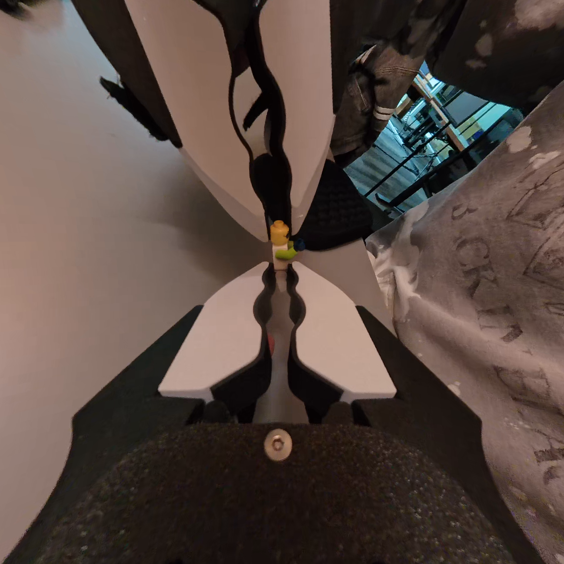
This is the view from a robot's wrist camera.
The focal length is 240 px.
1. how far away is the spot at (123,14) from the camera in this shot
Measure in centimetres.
Around 7.0 centimetres
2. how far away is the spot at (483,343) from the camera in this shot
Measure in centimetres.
Around 19.5 centimetres
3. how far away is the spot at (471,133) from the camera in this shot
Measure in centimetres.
Around 290.2 centimetres
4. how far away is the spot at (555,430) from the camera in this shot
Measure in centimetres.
Around 16.1 centimetres
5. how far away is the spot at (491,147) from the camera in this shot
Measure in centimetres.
Around 162.0 centimetres
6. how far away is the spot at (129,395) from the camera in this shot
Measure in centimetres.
Around 6.1 centimetres
